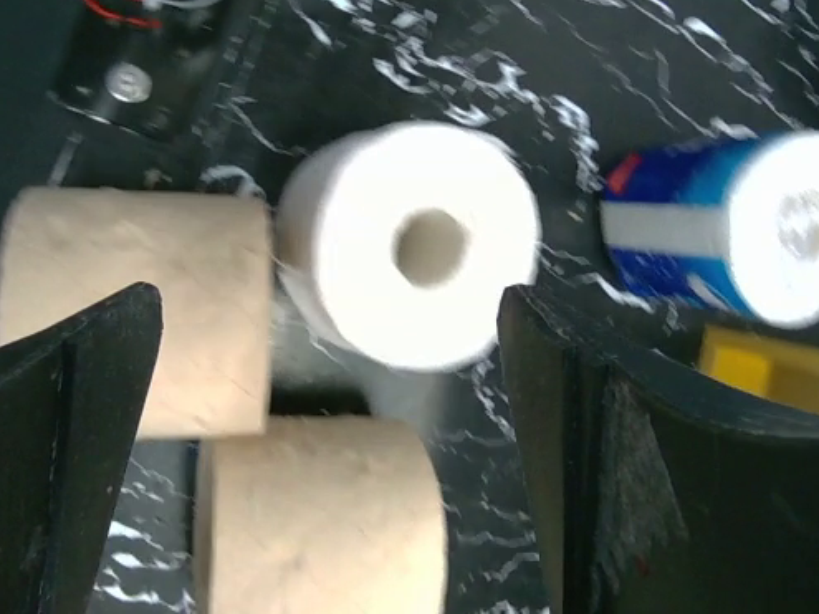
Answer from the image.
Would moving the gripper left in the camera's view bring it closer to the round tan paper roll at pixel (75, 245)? Yes.
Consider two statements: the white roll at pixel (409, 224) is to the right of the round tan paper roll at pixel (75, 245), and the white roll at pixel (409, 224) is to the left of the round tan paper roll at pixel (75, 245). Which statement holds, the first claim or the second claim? The first claim.
